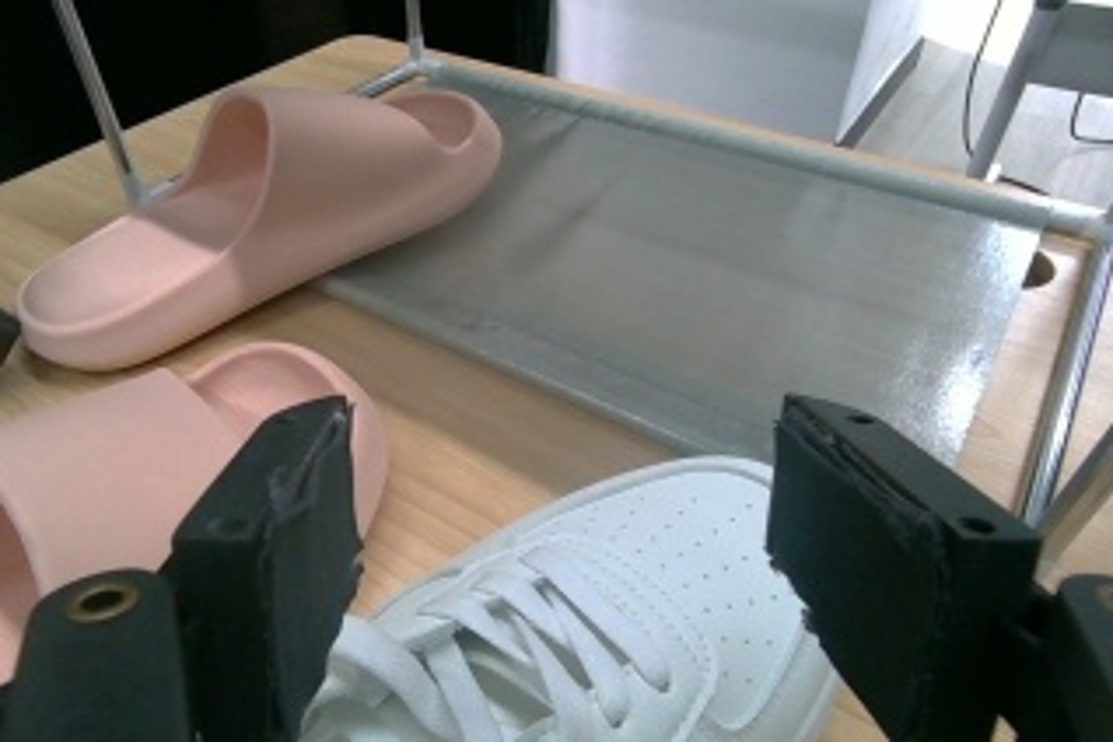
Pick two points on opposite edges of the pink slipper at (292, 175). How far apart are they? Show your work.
Physical size ≈ 25.2 cm
Edges: (17, 306), (463, 95)
Size in pixels = √((463 - 17)² + (306 - 95)²) = 493 px
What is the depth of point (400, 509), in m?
0.29
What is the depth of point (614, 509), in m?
0.22
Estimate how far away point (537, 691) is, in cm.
15.3
